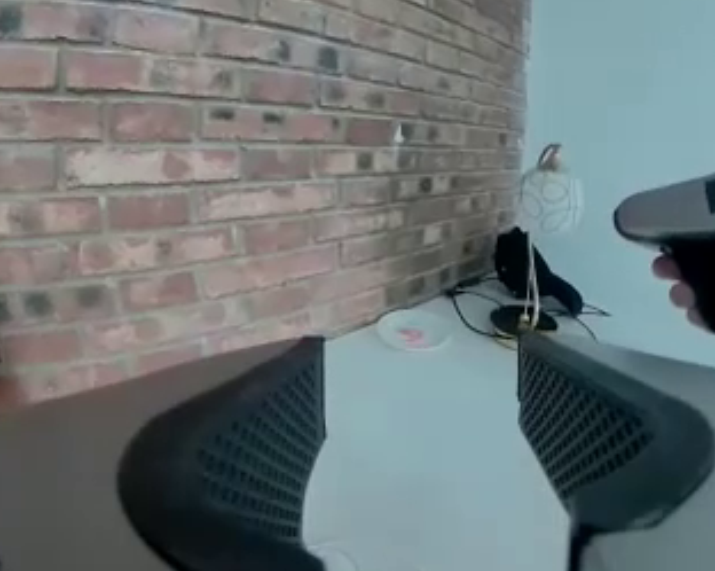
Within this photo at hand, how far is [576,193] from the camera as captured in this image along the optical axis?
1.606 feet

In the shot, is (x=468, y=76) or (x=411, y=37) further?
(x=468, y=76)

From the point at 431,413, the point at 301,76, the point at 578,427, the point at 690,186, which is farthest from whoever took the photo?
the point at 431,413

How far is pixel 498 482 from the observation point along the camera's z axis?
421 millimetres

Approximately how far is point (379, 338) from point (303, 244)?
0.834ft

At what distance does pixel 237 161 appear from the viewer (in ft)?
1.58

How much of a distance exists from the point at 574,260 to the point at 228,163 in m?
0.92

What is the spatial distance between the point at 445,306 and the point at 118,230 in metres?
0.68

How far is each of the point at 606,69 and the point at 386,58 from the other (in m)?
0.64

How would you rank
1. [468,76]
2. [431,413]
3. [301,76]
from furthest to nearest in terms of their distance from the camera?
[468,76] → [431,413] → [301,76]

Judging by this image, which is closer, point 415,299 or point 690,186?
point 690,186

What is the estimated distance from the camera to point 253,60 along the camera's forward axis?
0.43 meters

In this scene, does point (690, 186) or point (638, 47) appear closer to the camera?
point (690, 186)

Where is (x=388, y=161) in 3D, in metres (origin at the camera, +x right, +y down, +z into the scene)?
(0.056, -0.238, 0.640)

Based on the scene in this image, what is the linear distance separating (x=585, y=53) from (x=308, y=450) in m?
1.08

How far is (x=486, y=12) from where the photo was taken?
63.4cm

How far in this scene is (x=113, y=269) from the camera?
44.5 cm

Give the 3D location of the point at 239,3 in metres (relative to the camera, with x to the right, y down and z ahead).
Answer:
(-0.188, -0.377, 0.377)

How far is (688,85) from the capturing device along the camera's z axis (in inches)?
19.58

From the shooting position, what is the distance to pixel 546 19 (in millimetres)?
708

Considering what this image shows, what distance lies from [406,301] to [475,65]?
0.60 meters

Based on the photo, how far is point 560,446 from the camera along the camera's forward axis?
0.08 meters

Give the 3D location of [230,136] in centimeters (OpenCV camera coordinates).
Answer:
(-19.0, -20.2, 46.0)
